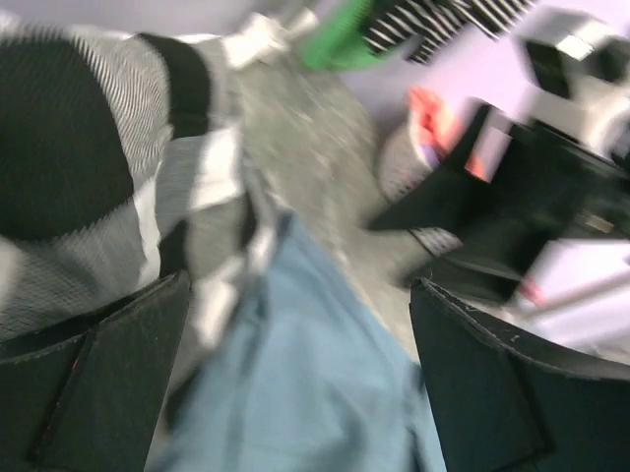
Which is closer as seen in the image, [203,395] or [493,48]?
[203,395]

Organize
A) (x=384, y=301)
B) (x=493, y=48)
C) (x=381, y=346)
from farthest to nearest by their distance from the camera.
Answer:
(x=493, y=48) → (x=384, y=301) → (x=381, y=346)

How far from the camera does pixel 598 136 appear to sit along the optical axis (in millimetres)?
223

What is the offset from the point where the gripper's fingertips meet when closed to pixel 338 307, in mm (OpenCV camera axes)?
(31, 53, 246)

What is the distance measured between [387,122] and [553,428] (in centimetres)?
70.6

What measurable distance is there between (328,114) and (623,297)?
79.0cm

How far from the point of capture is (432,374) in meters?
0.12

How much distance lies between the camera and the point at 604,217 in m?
0.25

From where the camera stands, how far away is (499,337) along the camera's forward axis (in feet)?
0.28

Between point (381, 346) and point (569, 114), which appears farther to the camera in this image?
point (381, 346)

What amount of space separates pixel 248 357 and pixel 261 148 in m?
0.22

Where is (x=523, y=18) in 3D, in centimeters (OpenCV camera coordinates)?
(32.2, -33.9, 58.5)

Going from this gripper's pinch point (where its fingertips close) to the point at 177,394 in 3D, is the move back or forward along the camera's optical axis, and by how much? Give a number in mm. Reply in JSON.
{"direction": "forward", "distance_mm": 63}

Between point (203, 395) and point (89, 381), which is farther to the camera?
point (203, 395)

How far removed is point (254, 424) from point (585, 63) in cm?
29.9

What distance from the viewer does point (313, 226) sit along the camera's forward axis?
0.42 meters

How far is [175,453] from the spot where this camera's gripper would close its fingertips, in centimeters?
15.2

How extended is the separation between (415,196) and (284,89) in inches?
11.93

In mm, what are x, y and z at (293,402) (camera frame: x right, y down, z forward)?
(-16, 130, 303)

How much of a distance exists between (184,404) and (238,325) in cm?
7.1

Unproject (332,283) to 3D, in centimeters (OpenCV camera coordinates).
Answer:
(2.0, 4.7, 40.5)

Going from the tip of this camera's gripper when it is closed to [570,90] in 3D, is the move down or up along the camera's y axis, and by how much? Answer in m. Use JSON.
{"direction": "up", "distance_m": 0.104}

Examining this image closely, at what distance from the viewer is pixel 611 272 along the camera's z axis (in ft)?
2.68

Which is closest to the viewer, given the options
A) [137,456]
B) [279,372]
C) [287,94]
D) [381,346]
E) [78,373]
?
[78,373]

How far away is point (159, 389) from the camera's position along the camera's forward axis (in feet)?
0.40

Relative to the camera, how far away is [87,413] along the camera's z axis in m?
0.08

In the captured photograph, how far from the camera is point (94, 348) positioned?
8.6cm
